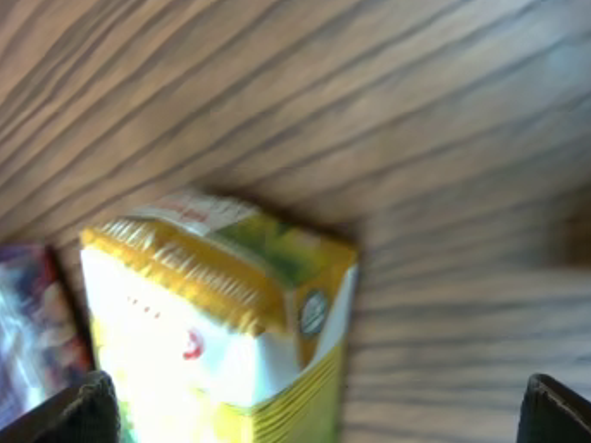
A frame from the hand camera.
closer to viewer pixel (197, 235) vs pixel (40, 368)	pixel (197, 235)
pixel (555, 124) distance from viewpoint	4.0 in
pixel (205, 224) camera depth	5.1 in
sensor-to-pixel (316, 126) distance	5.1 in
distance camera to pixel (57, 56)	6.7 in
